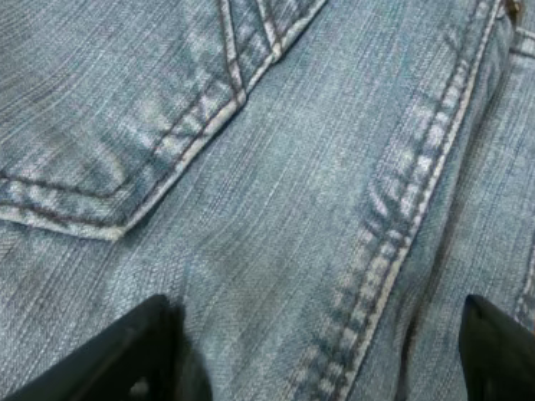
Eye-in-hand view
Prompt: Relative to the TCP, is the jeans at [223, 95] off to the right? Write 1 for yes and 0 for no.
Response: 0

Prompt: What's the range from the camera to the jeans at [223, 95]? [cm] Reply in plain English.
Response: Around 12.4 cm.

